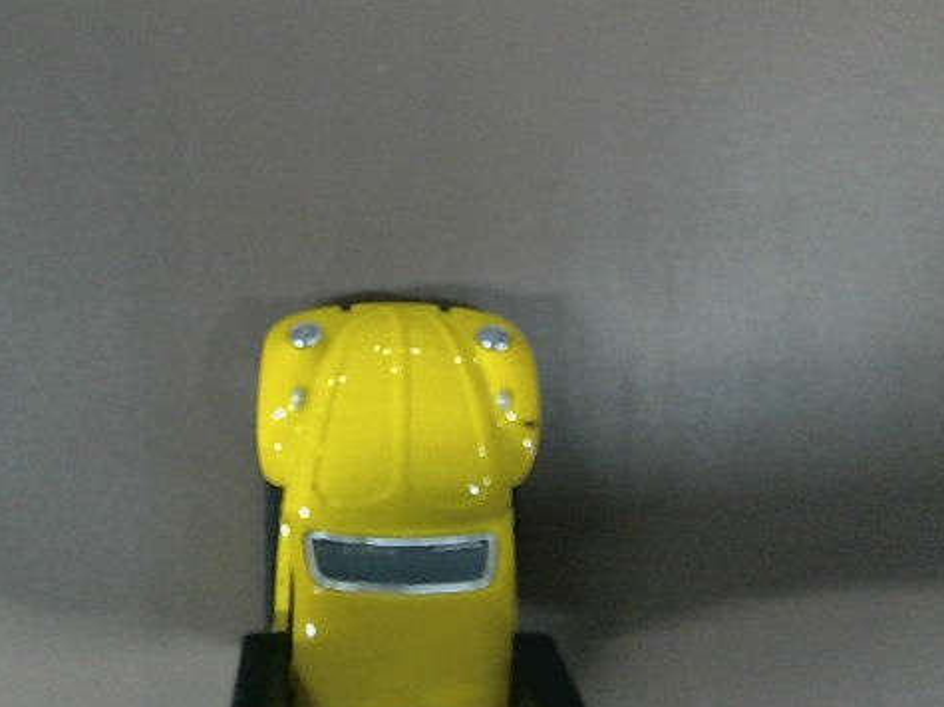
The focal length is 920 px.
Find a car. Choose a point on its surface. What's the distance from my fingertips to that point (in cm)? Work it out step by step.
Where the fingertips would meet: pixel (406, 681), depth ≈ 16.0 cm
Car: pixel (398, 416), depth ≈ 14.7 cm
Forward = object depth - fingertip depth = 14.7 - 16.0 = -1.3 cm
Right of the fingertips ≈ -0.2 cm
Down from the fingertips ≈ -4.7 cm
Straight-line distance = √(forward² + right² + down²) = √((-1.3)² + (-0.2)² + (-4.7)²) = 4.9 cm
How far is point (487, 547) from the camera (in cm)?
14.4
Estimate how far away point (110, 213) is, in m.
0.170
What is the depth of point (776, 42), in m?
0.166
